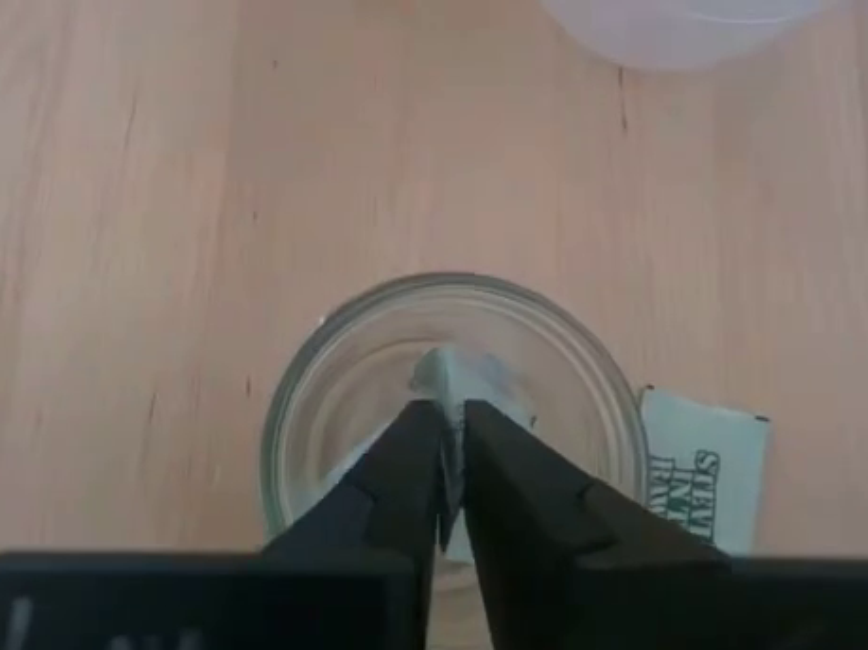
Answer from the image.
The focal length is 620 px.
Q1. how much further forward from the jaw tips to the green-and-white Stevia packet located at <443, 386>
Answer in a sentence.
A1. The forward offset of the green-and-white Stevia packet located at <443, 386> from the gripper's fingertips along the approach axis is 0.8 centimeters.

Q2. Homework: in the wrist camera image, how far above or below the gripper axis is the green-and-white Stevia packet located at <443, 386>? Answer in a sentence.
A2. The end-effector-frame vertical offset from the gripper line to the green-and-white Stevia packet located at <443, 386> comes out to 0.7 centimeters up.

